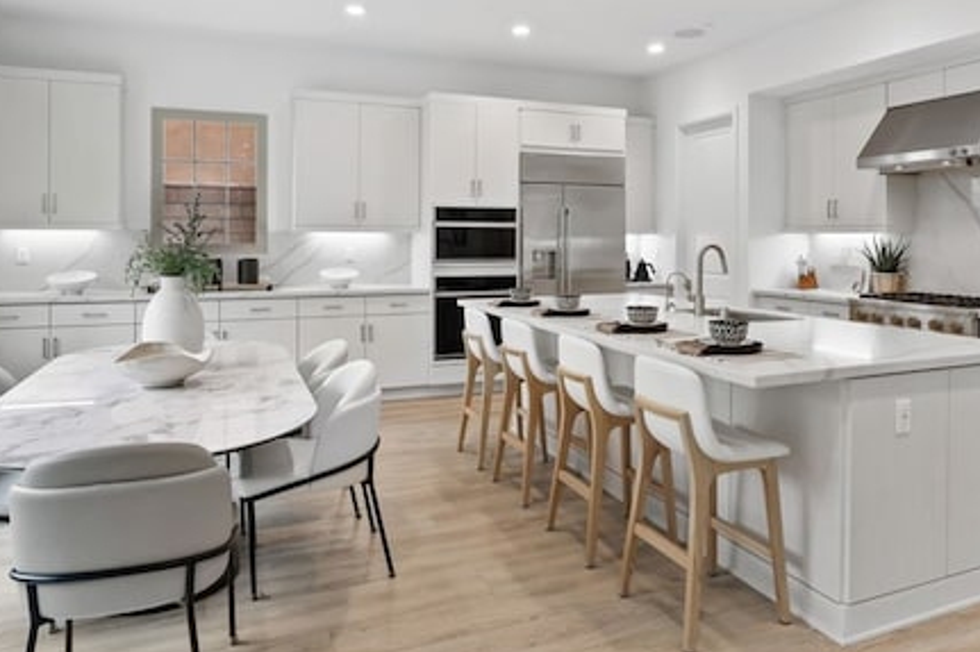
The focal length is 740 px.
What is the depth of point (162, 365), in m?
2.799
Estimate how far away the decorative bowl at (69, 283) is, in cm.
533.6
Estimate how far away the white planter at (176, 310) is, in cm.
323.0
